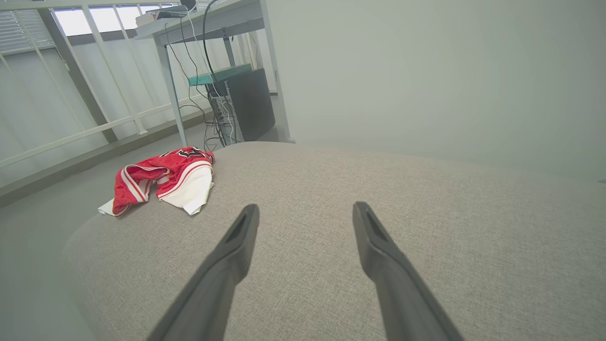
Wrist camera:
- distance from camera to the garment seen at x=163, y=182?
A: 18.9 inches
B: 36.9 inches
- A
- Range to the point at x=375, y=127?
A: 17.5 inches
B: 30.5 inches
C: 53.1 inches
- B
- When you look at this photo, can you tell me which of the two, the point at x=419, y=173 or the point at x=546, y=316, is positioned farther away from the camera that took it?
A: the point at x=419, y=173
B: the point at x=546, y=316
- A
